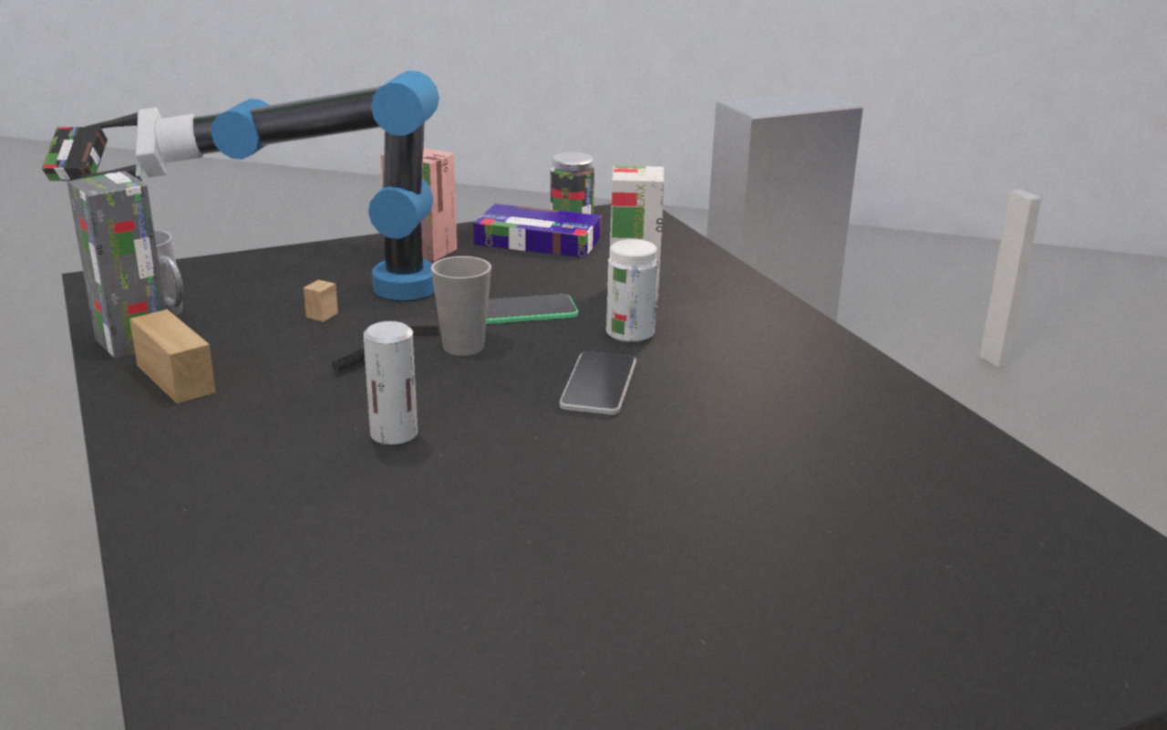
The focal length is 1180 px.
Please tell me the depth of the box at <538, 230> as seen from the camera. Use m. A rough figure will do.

1.9

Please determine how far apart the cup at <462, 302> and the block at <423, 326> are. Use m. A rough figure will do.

0.1

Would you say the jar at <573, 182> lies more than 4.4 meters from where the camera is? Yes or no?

no

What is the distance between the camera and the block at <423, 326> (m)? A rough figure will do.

1.6

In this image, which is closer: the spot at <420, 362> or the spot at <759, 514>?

spot at <759, 514>

